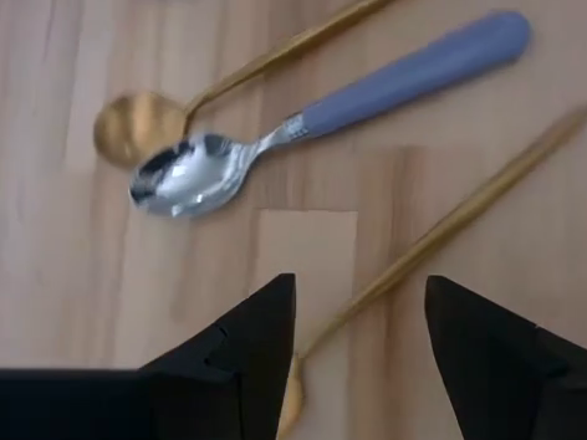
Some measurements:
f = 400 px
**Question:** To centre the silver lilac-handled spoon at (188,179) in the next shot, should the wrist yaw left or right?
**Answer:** Left.

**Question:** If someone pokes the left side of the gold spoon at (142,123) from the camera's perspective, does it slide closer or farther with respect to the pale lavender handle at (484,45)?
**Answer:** Closer.

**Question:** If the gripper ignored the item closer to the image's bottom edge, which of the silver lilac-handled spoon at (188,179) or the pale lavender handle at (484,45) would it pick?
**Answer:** The pale lavender handle.

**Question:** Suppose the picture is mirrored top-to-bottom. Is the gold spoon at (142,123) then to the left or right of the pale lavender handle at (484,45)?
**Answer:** Left.

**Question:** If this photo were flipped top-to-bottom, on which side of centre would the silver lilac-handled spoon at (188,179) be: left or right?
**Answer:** Left.

